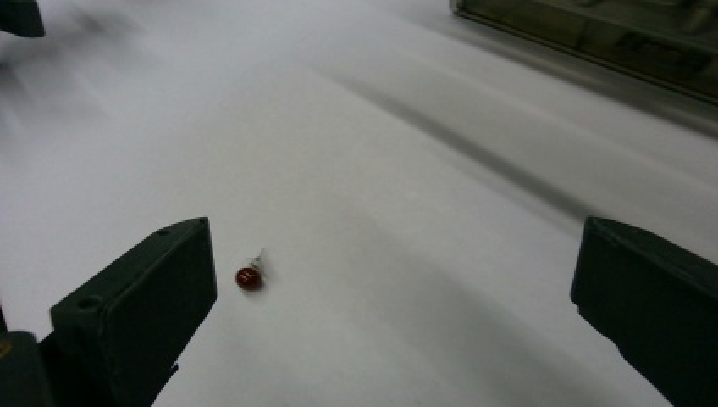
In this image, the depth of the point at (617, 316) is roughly 0.077 meters.
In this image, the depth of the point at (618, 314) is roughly 0.077 meters.
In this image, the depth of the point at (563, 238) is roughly 0.146 meters.
